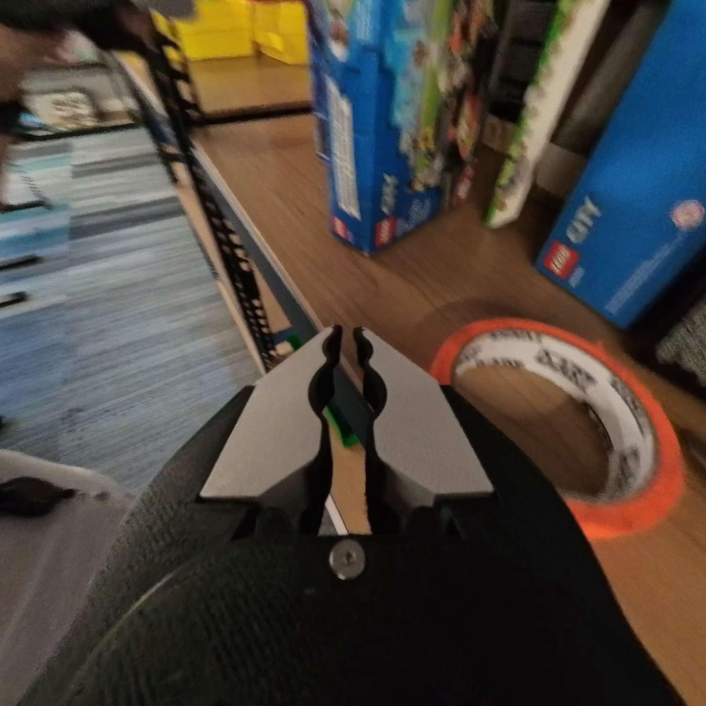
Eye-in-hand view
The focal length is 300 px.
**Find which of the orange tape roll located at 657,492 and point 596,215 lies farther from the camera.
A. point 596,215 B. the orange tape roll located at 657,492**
A

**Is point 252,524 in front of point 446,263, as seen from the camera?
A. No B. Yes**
B

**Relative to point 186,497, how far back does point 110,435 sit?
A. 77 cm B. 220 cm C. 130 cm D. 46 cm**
C

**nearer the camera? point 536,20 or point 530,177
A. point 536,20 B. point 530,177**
B

